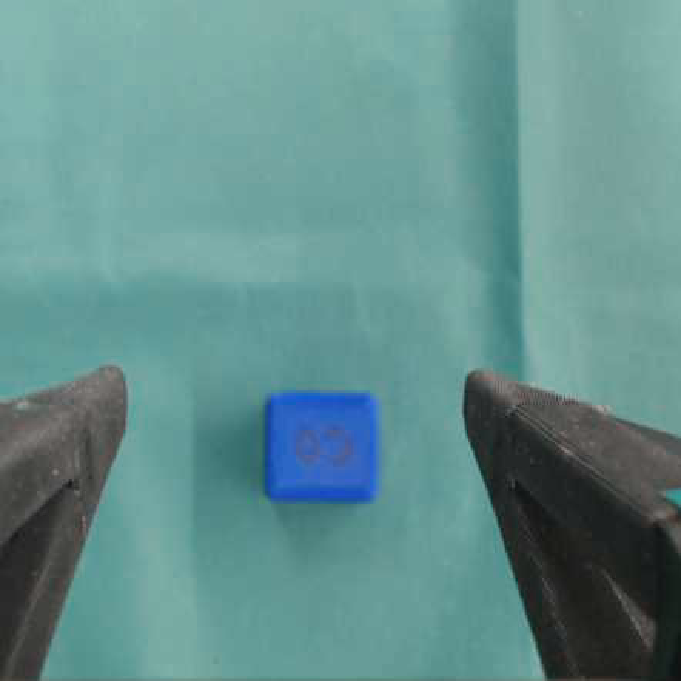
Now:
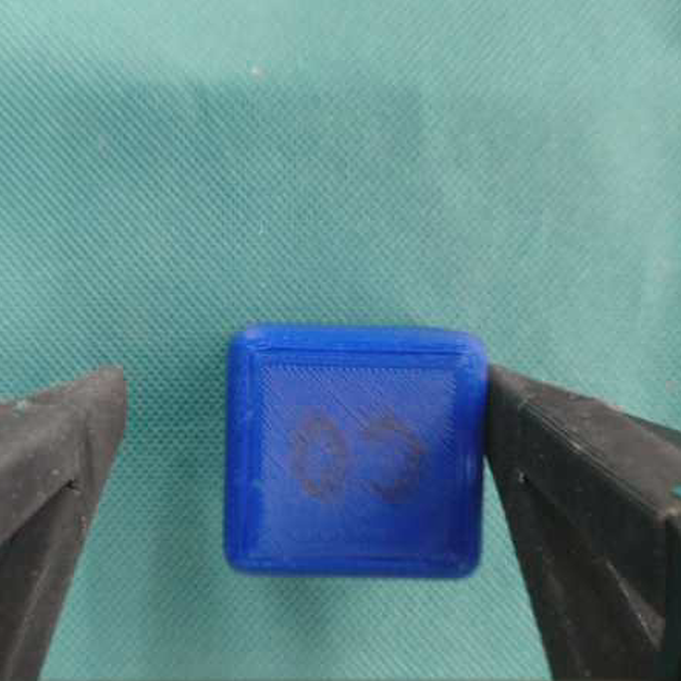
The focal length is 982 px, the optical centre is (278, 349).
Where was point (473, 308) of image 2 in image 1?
[383, 391]
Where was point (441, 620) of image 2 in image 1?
[372, 545]
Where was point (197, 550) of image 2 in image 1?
[250, 512]
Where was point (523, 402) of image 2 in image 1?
on the gripper
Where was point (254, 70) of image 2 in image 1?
[275, 279]
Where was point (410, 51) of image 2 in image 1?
[348, 269]
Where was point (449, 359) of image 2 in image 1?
[363, 406]
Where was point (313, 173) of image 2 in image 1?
[303, 327]
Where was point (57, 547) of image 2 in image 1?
on the gripper
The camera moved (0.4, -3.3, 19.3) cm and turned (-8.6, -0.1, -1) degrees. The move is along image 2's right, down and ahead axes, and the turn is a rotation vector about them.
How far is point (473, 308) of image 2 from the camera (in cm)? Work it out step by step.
Match in image 1: (383, 391)
Lens distortion: small
With the camera's turn undone = (383, 391) rotated by (8.6, 0.1, 1) degrees = (386, 245)
Parallax in x = 386 - 473 = -87 px
Pixels from centre = 386 - 278 = 108 px
Depth = (focal length * move right - pixels from centre * move ahead) / parallax = (982 * 0.4 - 108 * 19.3) / (-87) = (392.8 - 2084.4) / (-87) = -1691.6 / (-87) = 19.4 cm
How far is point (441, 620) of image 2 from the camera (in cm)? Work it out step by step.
Match in image 1: (372, 545)
Lens distortion: small
With the camera's turn undone = (372, 545) rotated by (8.6, 0.1, 1) degrees = (370, 397)
Parallax in y = 397 - 620 = -223 px
Pixels from centre = 397 - 349 = 48 px
Depth = (focal length * move down - pixels from centre * move ahead) / parallax = (982 * (-3.3) - 48 * 19.3) / (-223) = (-3240.6 - 926.4) / (-223) = -4167 / (-223) = 18.7 cm
